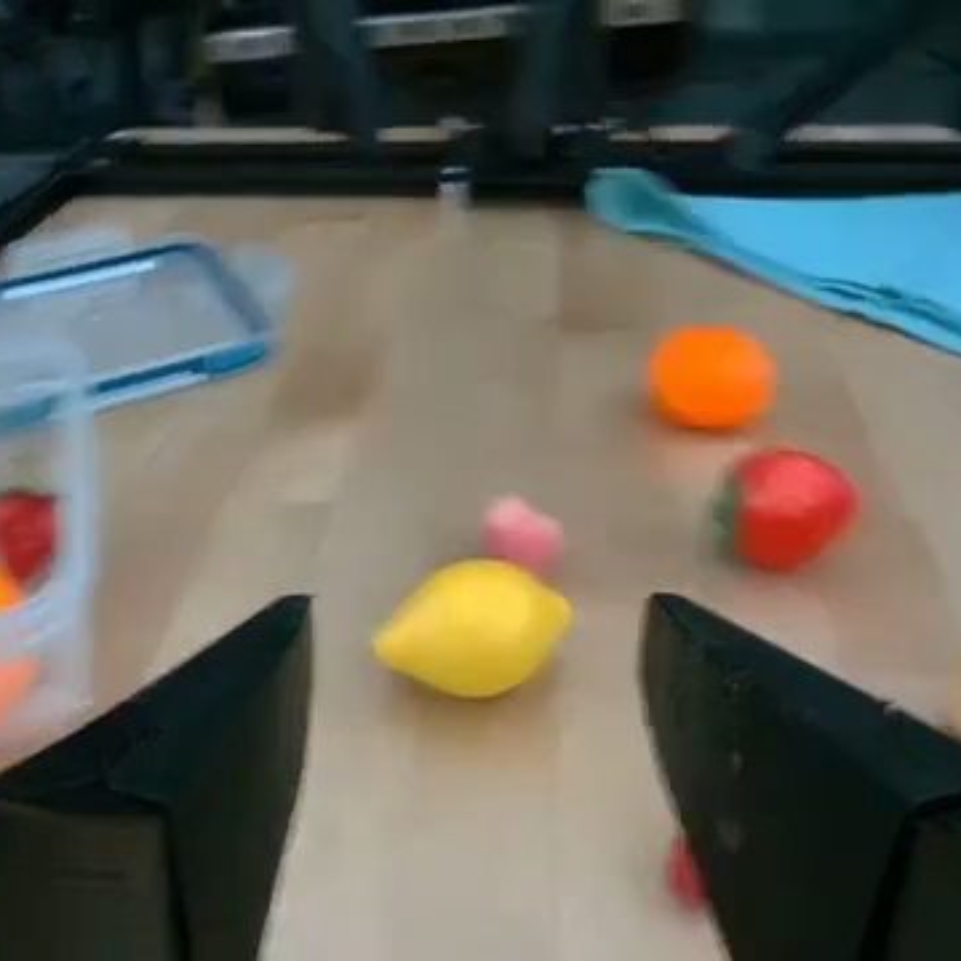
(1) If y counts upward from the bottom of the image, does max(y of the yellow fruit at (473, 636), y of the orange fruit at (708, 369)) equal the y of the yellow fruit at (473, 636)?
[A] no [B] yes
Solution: [A] no
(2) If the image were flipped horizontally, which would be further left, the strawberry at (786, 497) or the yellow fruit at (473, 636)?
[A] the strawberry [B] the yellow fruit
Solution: [A] the strawberry
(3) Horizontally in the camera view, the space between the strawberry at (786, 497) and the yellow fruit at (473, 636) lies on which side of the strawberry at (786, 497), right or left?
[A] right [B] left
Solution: [B] left
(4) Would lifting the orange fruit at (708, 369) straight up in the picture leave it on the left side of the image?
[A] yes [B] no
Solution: [B] no
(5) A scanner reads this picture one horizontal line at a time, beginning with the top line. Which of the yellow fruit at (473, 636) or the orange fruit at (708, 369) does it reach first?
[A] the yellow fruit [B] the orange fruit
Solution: [B] the orange fruit
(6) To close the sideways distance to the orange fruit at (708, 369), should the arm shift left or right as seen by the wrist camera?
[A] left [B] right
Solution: [B] right
